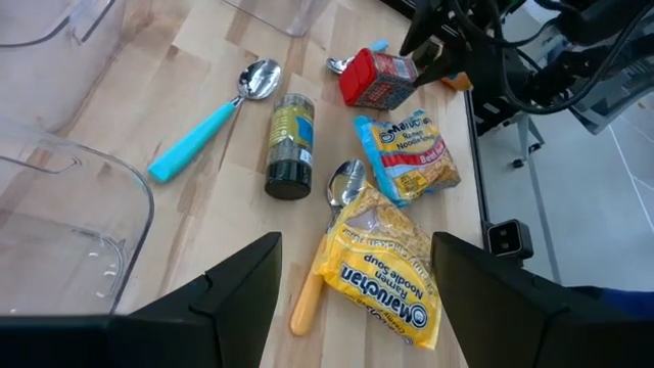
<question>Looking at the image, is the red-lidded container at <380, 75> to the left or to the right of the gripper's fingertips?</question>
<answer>Right.</answer>
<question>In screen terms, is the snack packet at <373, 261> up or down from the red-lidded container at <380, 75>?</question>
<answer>Down.</answer>
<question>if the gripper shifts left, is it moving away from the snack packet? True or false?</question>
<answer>True.</answer>
